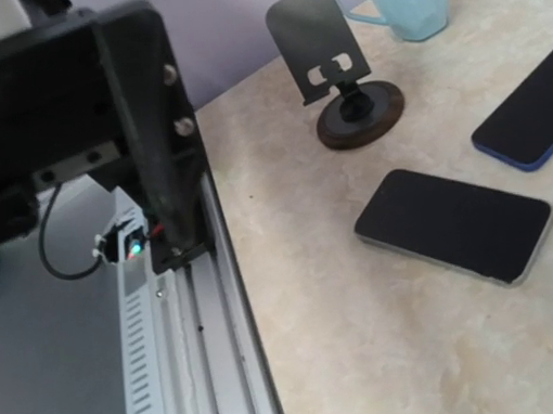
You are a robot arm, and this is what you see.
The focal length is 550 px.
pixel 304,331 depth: 416 mm
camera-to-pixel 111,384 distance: 479 mm
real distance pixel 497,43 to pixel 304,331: 340 mm
